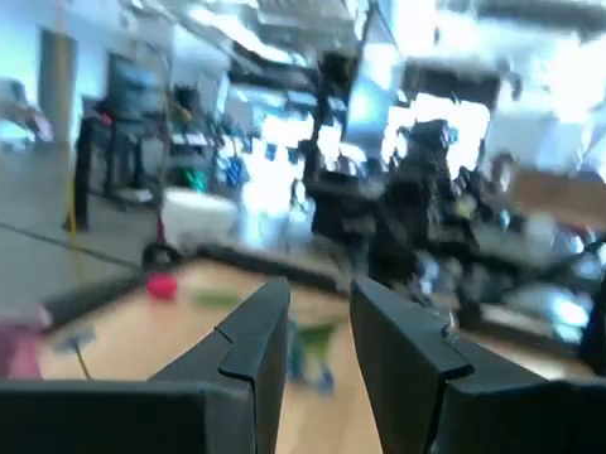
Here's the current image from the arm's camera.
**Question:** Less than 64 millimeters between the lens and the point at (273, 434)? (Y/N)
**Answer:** N

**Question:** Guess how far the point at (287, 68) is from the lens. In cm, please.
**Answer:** Around 520.2 centimeters.

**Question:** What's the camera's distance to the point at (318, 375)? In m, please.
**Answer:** It's roughly 0.509 meters from the lens.

